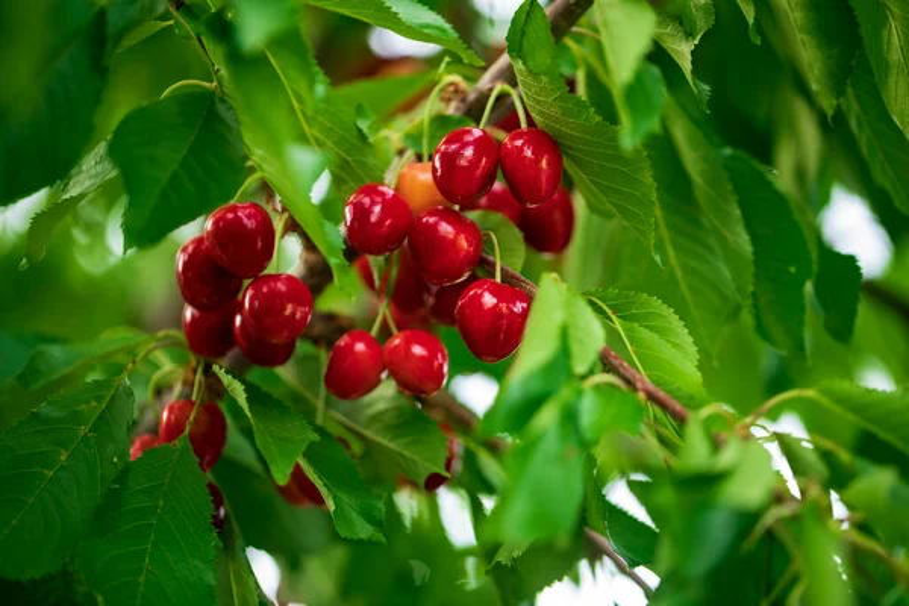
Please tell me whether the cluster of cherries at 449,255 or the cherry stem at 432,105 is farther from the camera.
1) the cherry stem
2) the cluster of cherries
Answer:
1
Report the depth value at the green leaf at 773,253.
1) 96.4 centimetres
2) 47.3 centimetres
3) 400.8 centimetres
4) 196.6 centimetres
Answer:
2
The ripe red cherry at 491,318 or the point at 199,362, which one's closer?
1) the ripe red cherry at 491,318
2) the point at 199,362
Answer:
1
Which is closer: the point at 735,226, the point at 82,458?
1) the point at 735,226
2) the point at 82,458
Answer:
2
